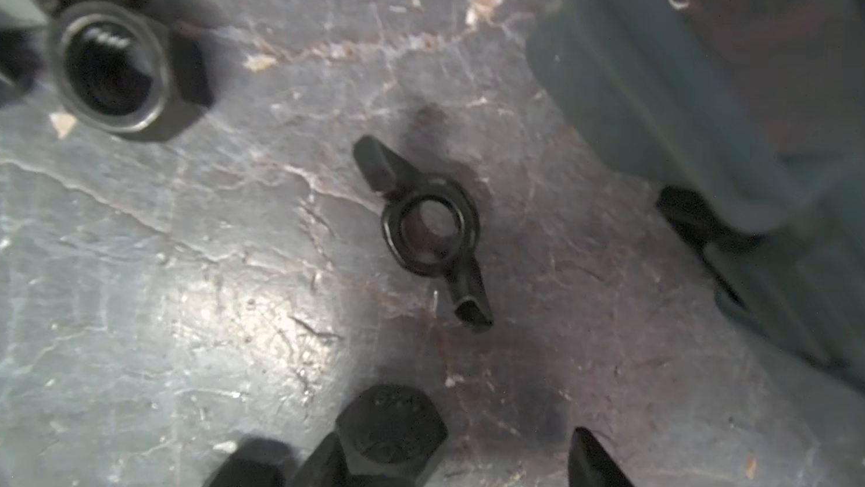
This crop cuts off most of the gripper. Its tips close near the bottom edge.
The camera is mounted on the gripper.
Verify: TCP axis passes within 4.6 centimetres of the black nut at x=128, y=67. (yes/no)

No.

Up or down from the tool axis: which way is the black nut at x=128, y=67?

Up.

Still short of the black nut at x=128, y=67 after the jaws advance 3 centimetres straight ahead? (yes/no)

No.

